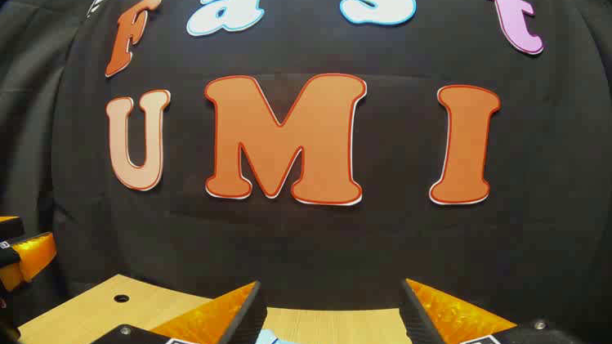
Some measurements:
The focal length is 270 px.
How far away does point x=229, y=22 sit from the point where this was shot, in centimeters?
Answer:
52.6 cm
Range to point x=274, y=290, in centimeters?
Answer:
61.9 cm
Distance of point x=389, y=296 from the lens, in centimeters?
Answer:
59.0 cm
Point x=428, y=33 further away than point x=179, y=71? Return a boolean.
Answer:
False
Give the depth of point x=518, y=209 relative to the camera. I need it in centimeters.
Answer:
50.4 cm
Depth to point x=288, y=323, please. I need it in centimeters.
Answer:
56.5 cm
